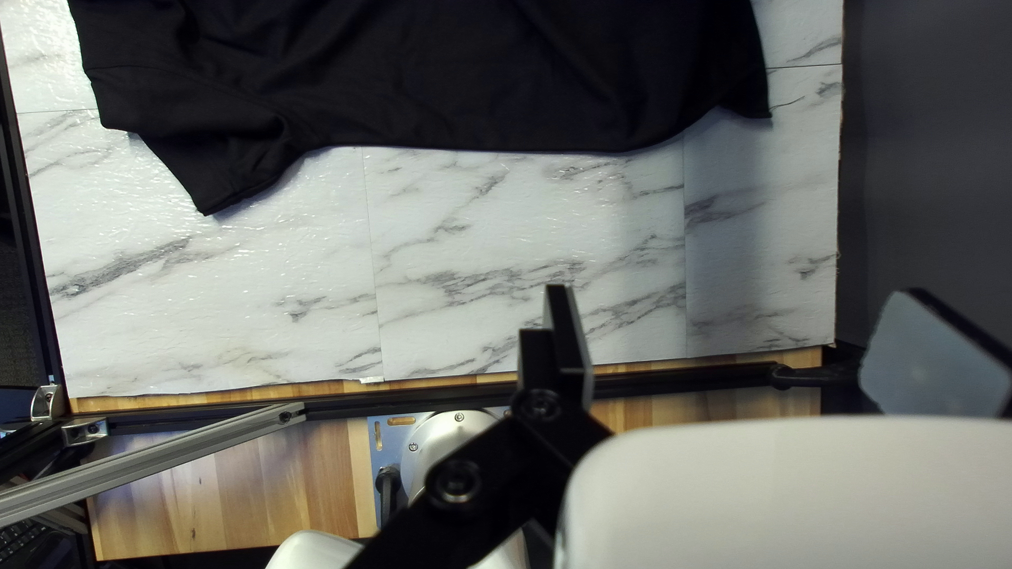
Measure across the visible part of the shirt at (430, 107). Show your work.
Physical span ≈ 61.1 cm
Edges: (98, 107), (768, 107)
Apparent span = 768 − 98 = 670 px
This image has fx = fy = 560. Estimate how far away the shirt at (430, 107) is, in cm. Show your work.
Distance from the camera = focal length × physical span ÷ apparent span = 560 × 61.1 ÷ 670 = 51.1 cm
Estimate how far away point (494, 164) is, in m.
0.531
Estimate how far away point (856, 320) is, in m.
0.570
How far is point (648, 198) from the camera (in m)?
0.543
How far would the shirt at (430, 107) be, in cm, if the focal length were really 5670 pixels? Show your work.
Distance from the camera = focal length × physical span ÷ apparent span = 5670 × 61.1 ÷ 670 = 517.1 cm
